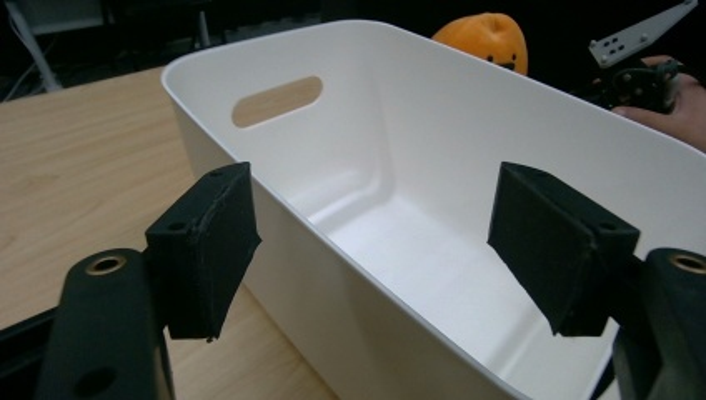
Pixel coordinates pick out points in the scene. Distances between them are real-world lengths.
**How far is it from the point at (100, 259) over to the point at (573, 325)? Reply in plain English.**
The point at (573, 325) lies at a distance from the point at (100, 259) of about 0.098 meters.

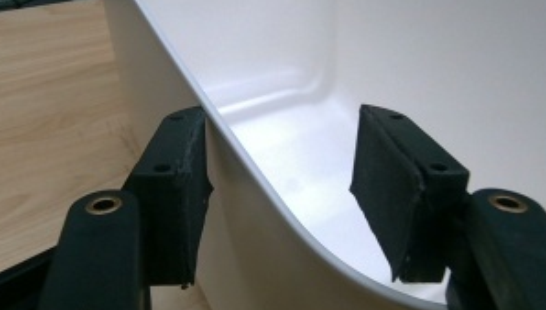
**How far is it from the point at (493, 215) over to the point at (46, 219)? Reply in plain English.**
The point at (46, 219) lies at a distance from the point at (493, 215) of about 0.239 meters.

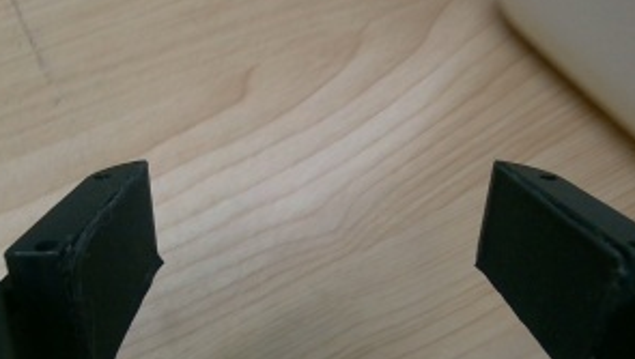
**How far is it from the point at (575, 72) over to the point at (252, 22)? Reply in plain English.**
The point at (252, 22) lies at a distance from the point at (575, 72) of about 0.131 meters.

